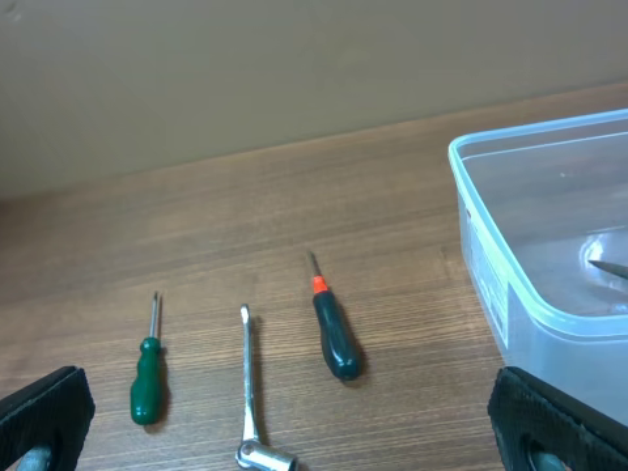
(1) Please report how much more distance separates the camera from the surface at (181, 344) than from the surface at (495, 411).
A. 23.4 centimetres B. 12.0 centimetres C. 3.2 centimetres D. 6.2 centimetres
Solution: A.
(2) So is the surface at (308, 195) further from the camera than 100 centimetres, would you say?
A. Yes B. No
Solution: B.
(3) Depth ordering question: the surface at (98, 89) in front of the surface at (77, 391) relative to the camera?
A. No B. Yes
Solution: A.
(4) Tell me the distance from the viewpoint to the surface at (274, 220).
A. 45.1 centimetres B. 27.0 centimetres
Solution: A.
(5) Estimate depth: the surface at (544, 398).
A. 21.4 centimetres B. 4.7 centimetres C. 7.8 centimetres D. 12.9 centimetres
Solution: C.
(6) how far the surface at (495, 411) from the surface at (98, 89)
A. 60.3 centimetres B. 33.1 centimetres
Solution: A.
